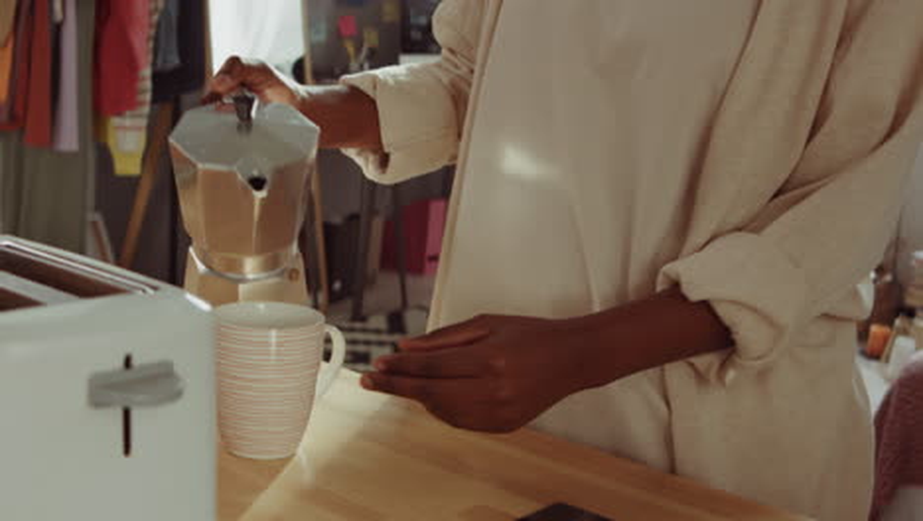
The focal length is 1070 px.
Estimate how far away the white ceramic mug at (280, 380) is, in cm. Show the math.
Opposite edges: (279, 302), (279, 459)
Real size ≈ 12.6 cm
Size in the image = 459 - 302 = 157 px
Distance = focal length · real size / size in the image = 1070 · 12.6 / 157 = 85.9 cm
